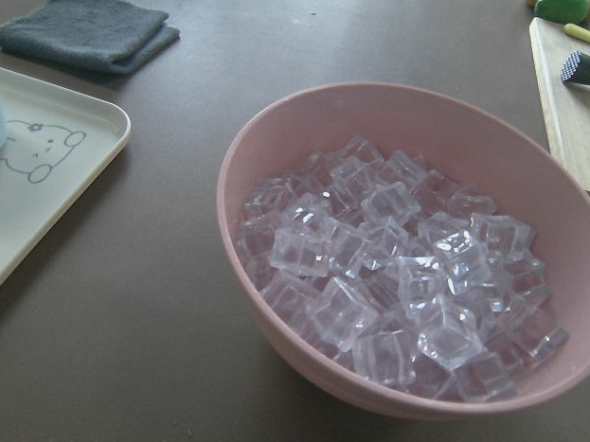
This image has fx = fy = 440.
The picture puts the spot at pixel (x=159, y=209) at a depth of 0.296 m.
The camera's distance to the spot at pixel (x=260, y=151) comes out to 0.243 m.
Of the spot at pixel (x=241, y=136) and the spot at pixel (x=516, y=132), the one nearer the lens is the spot at pixel (x=241, y=136).
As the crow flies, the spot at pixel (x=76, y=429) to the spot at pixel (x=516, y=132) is 0.297 m.
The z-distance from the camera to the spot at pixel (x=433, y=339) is 0.206 m.
